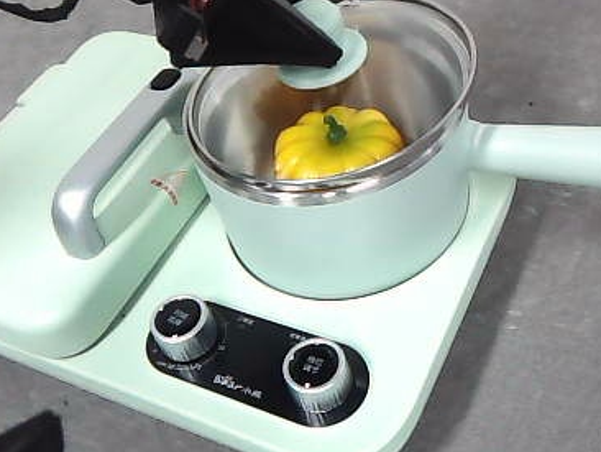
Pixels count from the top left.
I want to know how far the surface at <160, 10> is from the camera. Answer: 34.9 cm from the camera.
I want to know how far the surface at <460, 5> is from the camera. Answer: 67.1 cm from the camera.
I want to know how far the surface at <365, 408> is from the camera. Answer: 36.9 cm from the camera.
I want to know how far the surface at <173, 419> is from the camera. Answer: 40.4 cm from the camera.
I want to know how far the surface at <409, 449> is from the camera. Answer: 40.6 cm from the camera.
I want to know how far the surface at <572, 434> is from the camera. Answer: 39.2 cm from the camera.
